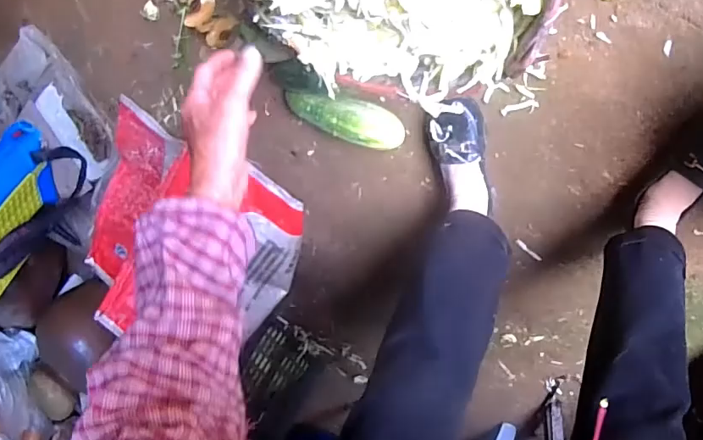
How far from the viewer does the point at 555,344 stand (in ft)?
3.211

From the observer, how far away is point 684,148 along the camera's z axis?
0.614 metres

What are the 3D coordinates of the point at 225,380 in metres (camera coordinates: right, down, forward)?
(-0.091, 0.107, 0.345)

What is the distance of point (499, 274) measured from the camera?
0.694 m

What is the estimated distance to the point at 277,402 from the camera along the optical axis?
131.5 centimetres

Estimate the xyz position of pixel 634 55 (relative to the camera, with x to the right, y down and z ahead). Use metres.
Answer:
(0.348, -0.225, 0.579)

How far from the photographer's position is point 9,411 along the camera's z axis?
1251 millimetres

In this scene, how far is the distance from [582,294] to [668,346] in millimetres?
423

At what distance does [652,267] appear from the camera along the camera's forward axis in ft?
1.777

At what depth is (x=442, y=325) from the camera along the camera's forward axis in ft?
1.935

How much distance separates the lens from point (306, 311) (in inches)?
50.62

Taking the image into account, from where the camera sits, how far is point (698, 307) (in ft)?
2.412

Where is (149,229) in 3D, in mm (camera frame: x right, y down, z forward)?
(-148, 3, 363)
